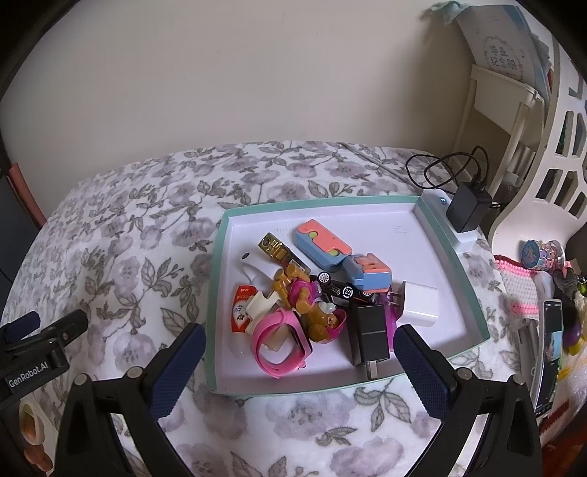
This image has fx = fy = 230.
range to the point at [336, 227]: 30 cm
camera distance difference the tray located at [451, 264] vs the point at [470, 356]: 6 cm
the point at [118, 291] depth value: 25 cm
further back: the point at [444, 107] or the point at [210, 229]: the point at [444, 107]
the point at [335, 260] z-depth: 24 cm
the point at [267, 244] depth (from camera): 19 cm
